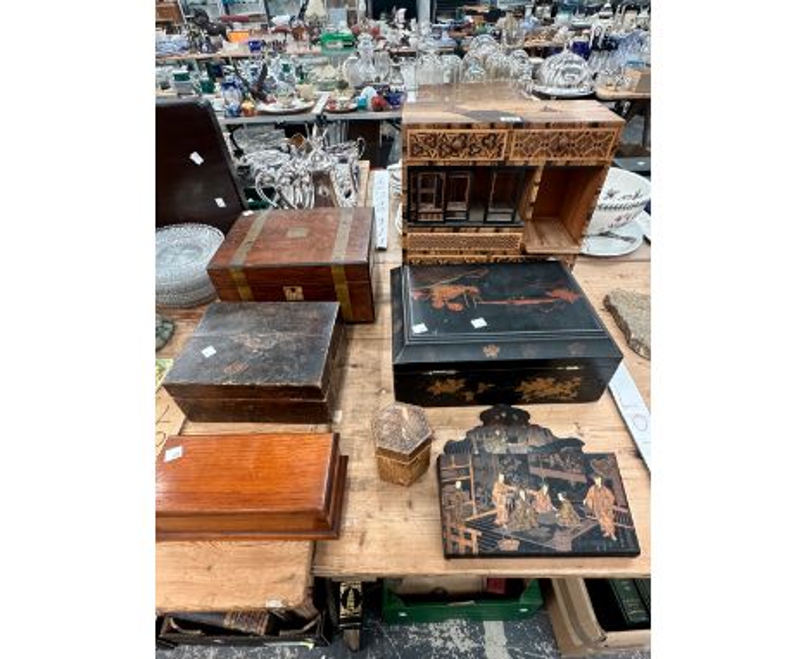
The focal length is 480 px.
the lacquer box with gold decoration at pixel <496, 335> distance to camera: 75.5 centimetres
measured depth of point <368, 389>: 80.1 centimetres
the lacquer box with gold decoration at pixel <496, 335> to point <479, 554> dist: 31.6 centimetres
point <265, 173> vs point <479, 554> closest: point <479, 554>
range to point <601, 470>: 66.3 centimetres
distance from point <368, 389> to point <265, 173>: 55.9 centimetres
